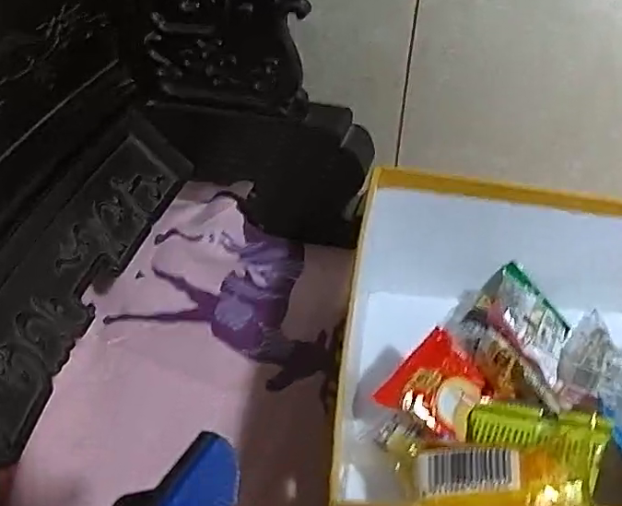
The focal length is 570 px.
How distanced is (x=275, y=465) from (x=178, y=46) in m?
0.305

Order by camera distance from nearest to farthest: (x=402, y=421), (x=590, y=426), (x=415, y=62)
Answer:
(x=590, y=426) → (x=402, y=421) → (x=415, y=62)

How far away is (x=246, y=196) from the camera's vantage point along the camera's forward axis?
521 millimetres

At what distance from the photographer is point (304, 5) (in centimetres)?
36.4

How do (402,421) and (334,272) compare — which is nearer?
(402,421)

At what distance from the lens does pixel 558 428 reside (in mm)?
279

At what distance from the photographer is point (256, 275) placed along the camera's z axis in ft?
1.502

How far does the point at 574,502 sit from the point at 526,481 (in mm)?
29

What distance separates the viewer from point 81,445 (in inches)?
13.33

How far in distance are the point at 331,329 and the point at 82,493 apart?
0.214m

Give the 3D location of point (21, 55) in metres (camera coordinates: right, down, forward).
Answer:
(-0.185, -0.118, 0.303)

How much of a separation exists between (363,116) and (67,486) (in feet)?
1.236

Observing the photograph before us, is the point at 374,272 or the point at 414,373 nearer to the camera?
the point at 414,373

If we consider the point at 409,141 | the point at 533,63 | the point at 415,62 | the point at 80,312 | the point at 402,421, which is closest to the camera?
the point at 402,421

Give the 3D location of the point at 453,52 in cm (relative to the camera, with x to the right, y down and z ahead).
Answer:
(10.9, -16.3, 42.8)

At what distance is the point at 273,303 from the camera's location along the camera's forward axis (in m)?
0.433

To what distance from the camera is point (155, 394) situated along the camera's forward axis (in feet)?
1.228

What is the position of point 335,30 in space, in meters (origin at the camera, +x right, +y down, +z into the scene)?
(0.014, -0.184, 0.448)

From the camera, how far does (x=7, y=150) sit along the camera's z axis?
0.313 m

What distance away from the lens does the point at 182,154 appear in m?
0.466

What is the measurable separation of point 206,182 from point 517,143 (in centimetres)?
27.1

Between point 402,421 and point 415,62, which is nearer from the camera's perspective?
point 402,421

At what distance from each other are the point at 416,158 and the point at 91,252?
293 mm
